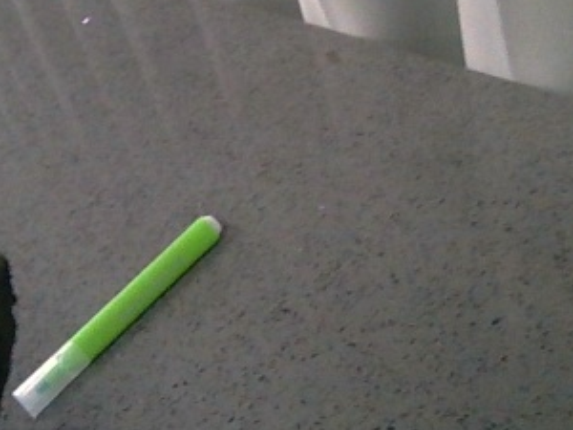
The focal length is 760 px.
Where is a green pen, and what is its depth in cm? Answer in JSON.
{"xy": [56, 373], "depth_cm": 36.5}
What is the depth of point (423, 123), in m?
0.455
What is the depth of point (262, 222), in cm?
42.8
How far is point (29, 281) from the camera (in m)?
0.436
